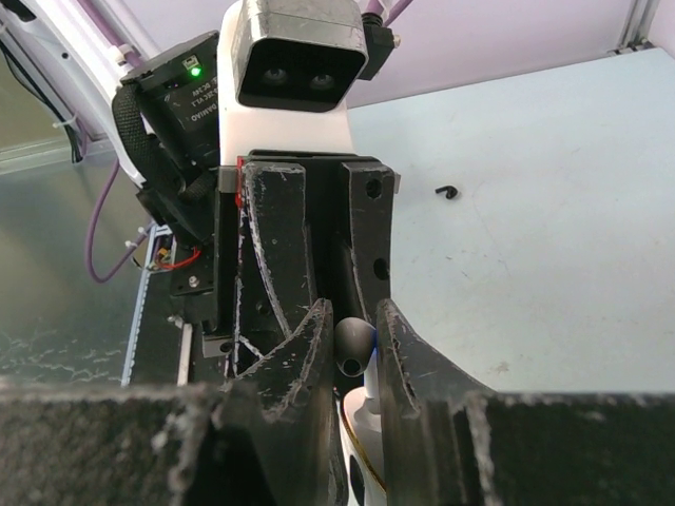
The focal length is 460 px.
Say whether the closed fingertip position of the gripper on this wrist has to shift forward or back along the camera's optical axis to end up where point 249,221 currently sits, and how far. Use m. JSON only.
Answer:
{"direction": "forward", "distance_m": 0.023}

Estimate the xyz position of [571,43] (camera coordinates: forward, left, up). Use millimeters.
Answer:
(808, -428, 384)

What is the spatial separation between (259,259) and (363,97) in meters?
0.764

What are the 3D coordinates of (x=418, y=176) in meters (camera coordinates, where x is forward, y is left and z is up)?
(0.658, -0.118, 0.111)

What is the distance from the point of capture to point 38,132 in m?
0.897

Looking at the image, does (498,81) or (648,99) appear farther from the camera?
(498,81)

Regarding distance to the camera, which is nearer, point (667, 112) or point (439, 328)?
point (439, 328)

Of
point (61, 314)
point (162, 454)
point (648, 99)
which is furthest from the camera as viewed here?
point (648, 99)

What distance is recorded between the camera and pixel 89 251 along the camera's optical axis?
2.212 feet

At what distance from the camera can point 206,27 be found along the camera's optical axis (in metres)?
0.741

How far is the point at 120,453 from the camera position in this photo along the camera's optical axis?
0.106 feet

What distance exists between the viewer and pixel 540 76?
749 mm

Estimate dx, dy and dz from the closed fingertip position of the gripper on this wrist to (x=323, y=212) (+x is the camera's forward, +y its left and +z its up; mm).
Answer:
(39, 12, 35)

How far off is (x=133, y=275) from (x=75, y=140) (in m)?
0.357

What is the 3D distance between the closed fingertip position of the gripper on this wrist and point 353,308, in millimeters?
29

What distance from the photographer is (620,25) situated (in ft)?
2.586

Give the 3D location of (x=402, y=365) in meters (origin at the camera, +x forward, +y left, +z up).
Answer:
(0.089, -0.013, -0.022)

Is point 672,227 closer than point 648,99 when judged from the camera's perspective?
Yes

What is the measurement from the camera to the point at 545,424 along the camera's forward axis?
32 millimetres

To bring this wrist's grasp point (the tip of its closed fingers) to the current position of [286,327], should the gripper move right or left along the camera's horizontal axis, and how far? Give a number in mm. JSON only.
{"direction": "left", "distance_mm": 24}

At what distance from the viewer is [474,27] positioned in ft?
2.539

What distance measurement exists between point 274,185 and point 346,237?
0.037 m

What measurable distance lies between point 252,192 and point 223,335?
7.5cm

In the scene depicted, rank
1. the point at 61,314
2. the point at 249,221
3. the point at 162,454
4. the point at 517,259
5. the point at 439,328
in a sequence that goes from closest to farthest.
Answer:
the point at 162,454
the point at 249,221
the point at 439,328
the point at 517,259
the point at 61,314

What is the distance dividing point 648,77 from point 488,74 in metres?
0.263

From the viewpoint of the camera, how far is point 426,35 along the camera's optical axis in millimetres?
779

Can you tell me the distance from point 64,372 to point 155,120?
1.469ft
